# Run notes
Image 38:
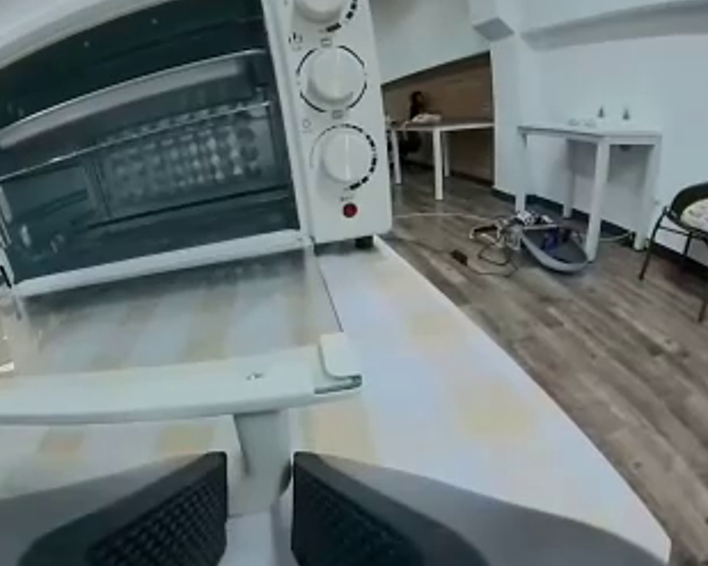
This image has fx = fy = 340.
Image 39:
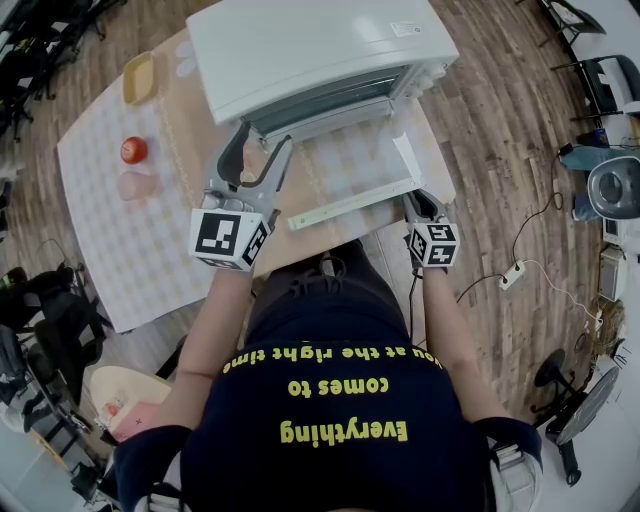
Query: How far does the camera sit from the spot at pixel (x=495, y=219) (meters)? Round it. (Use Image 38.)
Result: 2.9
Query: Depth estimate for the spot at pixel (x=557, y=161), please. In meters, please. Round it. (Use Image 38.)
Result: 2.8
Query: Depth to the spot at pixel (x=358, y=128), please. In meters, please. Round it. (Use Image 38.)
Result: 0.3
